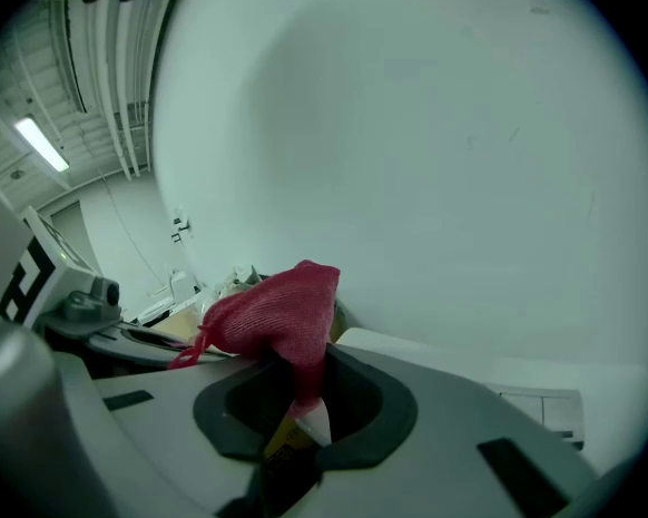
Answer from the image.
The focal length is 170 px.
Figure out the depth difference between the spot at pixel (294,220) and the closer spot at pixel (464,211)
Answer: The spot at pixel (294,220) is farther by 18.0cm.
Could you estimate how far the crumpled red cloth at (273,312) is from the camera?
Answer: It's roughly 8.1cm from the lens.
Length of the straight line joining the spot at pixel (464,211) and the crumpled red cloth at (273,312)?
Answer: ~21.8cm
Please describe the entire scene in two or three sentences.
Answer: A gripper with dark fingertips is in the foreground, with a reddish-pink knitted fabric item at its jaws. A large plain white wall fills much of the background, and assorted clutter lies beyond the gripper. At the upper left, a ceiling with pipes and a bright light fixture is visible.
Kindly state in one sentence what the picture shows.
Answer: The picture shows a gripper with a reddish-pink fabric item at its jaws, in front of a large white wall in an indoor space.
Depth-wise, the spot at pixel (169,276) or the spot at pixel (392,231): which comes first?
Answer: That's the spot at pixel (392,231).
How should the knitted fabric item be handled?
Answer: It should be gripped gently by a fold so that the knit does not snag or stretch.
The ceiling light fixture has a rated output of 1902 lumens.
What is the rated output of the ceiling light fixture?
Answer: 1902 lumens
